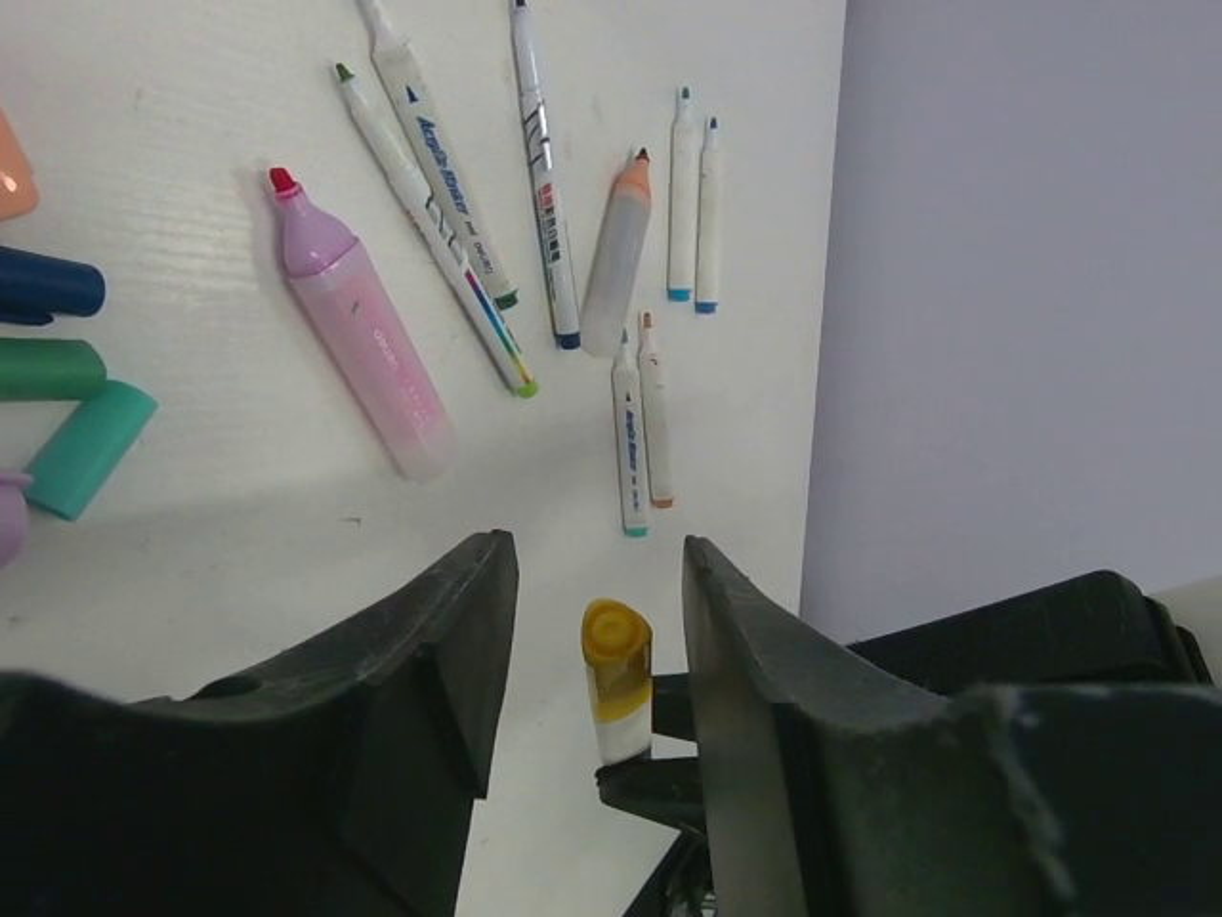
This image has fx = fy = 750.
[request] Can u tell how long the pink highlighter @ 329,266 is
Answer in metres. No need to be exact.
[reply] 0.10
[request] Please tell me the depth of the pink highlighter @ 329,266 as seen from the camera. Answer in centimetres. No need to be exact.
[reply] 20
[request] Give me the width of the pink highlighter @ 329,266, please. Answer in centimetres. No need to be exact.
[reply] 2
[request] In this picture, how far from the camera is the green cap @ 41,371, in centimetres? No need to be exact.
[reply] 14
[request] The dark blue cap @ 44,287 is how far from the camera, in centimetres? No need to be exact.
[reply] 14
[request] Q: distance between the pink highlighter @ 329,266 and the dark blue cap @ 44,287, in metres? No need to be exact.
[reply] 0.07
